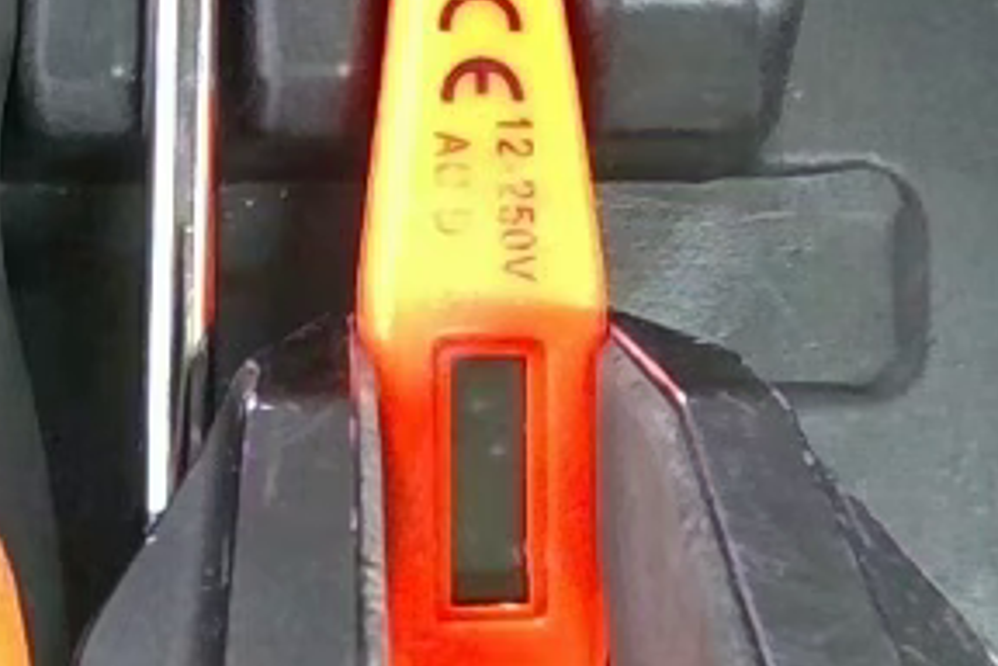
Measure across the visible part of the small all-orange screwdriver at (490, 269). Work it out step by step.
Physical size ≈ 1.6 cm
Endpoints: (357, 271), (600, 269)
Size in pixels = √((600 - 357)² + (271 - 269)²) = 243 px
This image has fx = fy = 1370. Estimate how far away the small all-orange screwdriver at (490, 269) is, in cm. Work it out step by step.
Depth = focal length · physical size / size in pixels = 1370 · 1.6 / 243 = 9.0 cm
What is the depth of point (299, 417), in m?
0.080
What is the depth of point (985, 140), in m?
0.115
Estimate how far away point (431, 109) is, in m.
0.090
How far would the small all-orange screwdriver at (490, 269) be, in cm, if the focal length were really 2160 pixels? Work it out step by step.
Depth = focal length · physical size / size in pixels = 2160 · 1.6 / 243 = 14.2 cm
